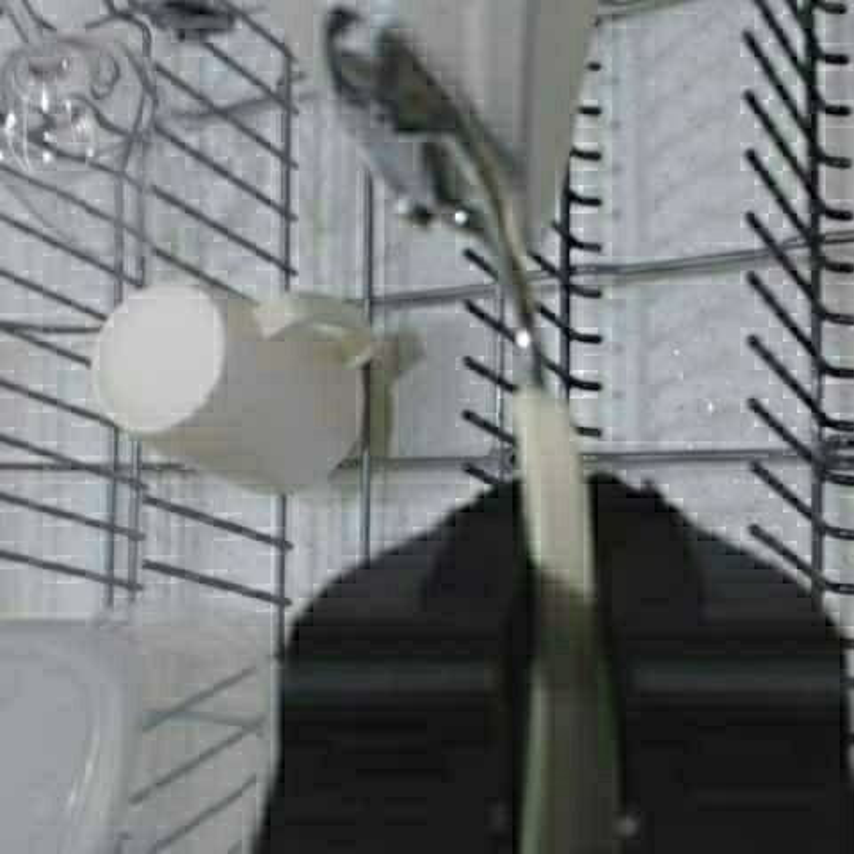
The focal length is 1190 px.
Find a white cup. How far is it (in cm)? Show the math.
Location: (216, 381)
Edge pixels: (104, 325), (362, 418)
Size in the image = sqrt((362 - 104)^2 + (418 - 325)^2) = 274 px
Actual size ≈ 10.3 cm
Distance = focal length * actual size / size in the image = 1190 * 10.3 / 274 = 44.7 cm
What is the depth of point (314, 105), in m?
0.52
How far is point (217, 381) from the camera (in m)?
0.41
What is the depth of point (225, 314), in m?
0.41
